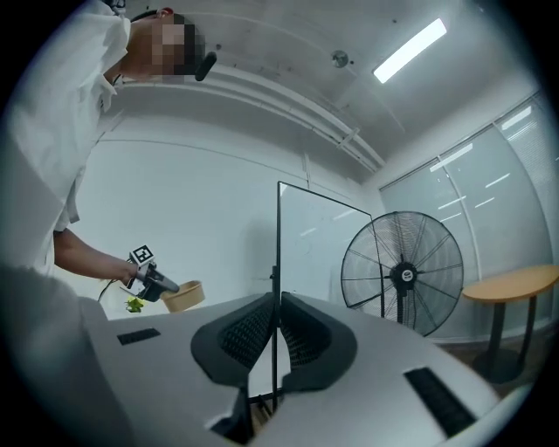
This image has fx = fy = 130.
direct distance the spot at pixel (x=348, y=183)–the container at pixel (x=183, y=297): 94.3 in
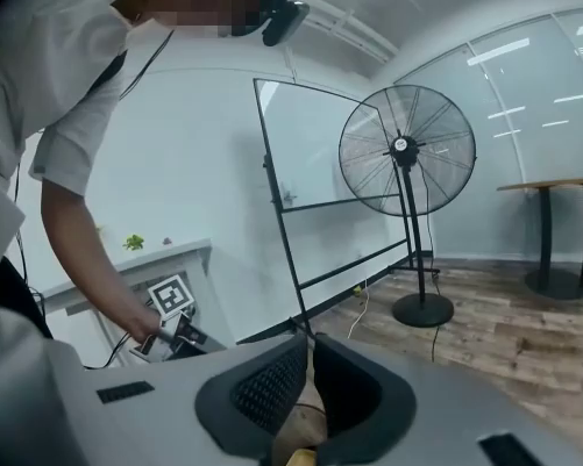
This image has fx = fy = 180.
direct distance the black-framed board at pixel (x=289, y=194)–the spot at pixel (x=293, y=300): 30.9 in
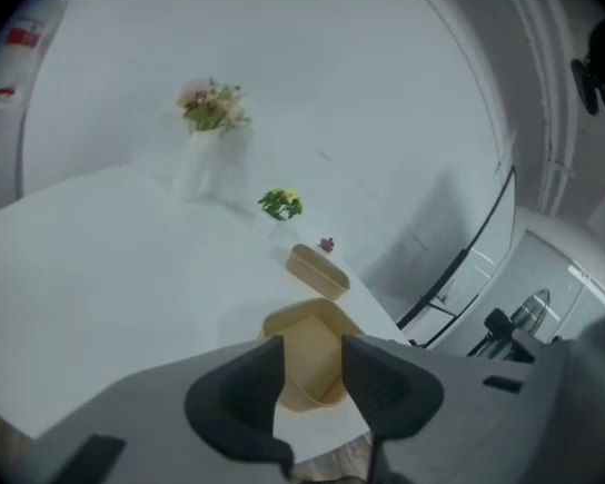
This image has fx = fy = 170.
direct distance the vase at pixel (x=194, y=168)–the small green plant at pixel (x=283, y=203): 9.7 in
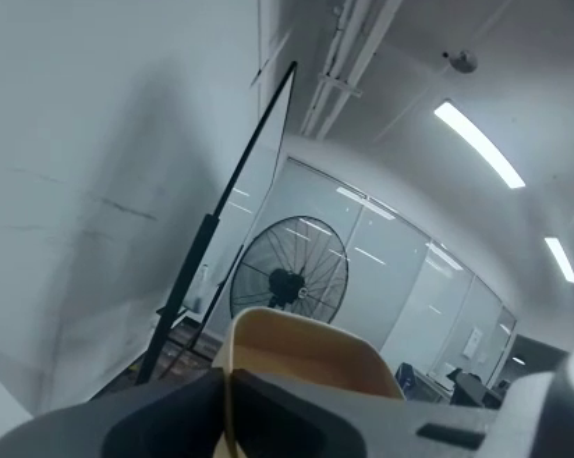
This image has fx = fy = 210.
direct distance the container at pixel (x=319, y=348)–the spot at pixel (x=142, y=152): 26.7 in
